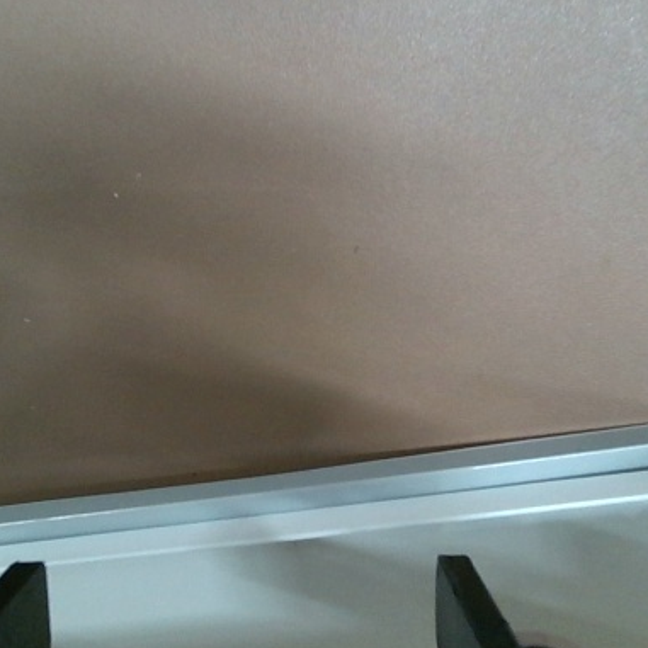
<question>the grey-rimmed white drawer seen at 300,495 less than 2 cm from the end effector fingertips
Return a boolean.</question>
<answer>False</answer>
